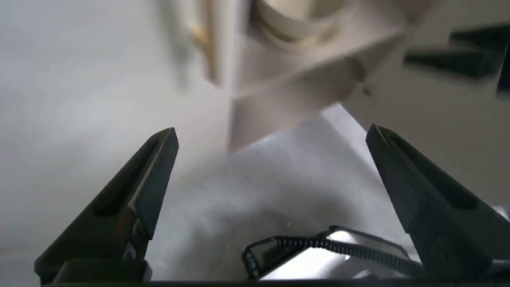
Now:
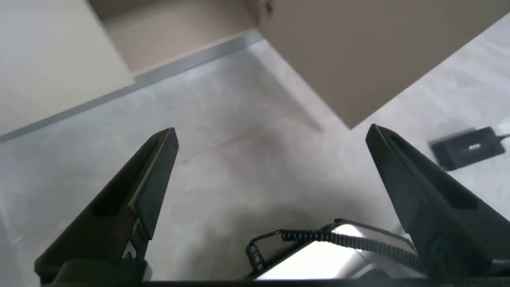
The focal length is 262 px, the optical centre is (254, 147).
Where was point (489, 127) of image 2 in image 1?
out of view
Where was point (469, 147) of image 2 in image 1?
out of view
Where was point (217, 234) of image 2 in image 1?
out of view
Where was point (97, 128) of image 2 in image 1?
[181, 203]
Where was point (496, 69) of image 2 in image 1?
out of view
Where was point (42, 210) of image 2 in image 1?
out of view
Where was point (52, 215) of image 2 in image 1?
out of view
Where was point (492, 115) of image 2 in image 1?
out of view
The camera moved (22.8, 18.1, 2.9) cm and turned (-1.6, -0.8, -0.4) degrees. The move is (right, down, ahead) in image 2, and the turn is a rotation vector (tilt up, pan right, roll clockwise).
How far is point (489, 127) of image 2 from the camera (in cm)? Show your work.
Same point in image 1: out of view, so can't triangulate
Depth by eye ≈ 81.4 cm
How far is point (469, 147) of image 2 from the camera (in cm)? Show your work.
Same point in image 1: out of view, so can't triangulate
Depth by eye ≈ 76.8 cm
